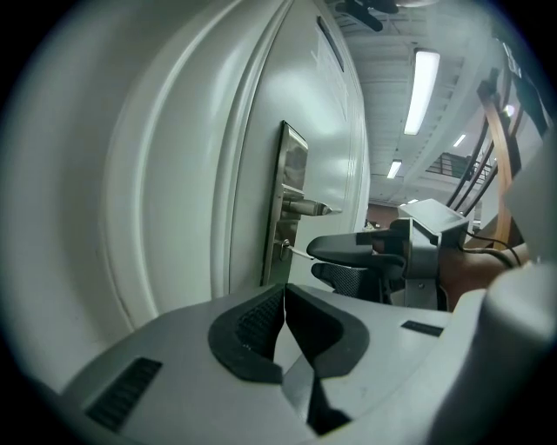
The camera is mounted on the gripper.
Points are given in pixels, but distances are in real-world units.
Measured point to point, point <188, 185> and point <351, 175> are 29.3 inches apart.
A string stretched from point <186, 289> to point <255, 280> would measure 4.2 inches.
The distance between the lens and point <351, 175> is 25.3 inches.
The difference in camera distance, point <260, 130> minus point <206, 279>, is 1.2 inches.
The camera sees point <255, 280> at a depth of 7.4 inches.
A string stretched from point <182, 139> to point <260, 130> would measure 4.0 inches.
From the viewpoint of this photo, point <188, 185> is 3.5 inches away.
